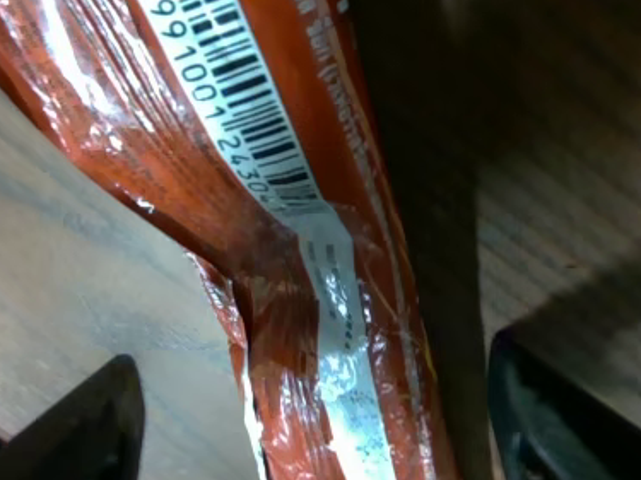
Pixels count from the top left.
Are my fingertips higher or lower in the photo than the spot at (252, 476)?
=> The fingertips are higher in the photo.
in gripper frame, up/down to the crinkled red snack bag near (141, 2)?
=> Just 6.5 cm up.
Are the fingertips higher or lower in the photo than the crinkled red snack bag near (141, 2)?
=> The fingertips are lower in the photo.
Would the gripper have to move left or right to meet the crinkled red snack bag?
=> From what I can see, left.
